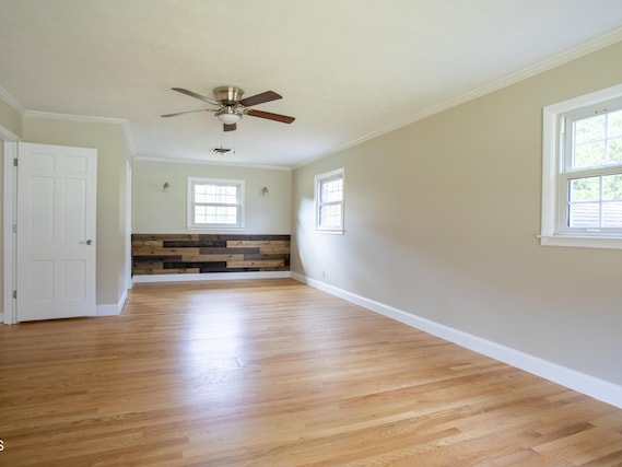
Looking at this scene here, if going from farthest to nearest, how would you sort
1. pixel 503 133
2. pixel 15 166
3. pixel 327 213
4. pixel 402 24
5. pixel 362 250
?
pixel 327 213
pixel 362 250
pixel 15 166
pixel 503 133
pixel 402 24

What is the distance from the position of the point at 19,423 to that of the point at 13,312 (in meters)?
2.57

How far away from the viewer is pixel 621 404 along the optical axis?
7.87 ft

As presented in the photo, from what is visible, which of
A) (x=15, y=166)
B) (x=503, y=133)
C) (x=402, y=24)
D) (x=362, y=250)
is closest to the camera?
(x=402, y=24)

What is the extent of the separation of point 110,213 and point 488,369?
173 inches

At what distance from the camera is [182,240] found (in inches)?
281

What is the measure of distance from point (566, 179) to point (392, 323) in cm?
236

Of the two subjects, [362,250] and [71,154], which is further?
[362,250]

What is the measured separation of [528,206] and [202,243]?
5.89 m

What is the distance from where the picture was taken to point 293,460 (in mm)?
1760

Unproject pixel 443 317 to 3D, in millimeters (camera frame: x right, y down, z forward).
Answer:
(1377, 879, 3794)

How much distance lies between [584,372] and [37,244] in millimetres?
5259

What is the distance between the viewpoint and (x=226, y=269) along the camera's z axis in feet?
24.4

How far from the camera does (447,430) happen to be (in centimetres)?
208

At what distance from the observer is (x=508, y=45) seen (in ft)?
8.41

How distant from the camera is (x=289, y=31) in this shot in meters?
2.36

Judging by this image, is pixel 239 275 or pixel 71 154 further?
pixel 239 275

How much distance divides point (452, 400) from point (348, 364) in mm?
853

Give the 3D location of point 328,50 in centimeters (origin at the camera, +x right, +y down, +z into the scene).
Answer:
(13, -134, 263)

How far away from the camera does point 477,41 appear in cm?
250

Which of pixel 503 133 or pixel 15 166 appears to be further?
pixel 15 166

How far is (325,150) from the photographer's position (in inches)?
238

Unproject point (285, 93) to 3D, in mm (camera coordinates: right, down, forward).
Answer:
(-246, -1351, 3442)
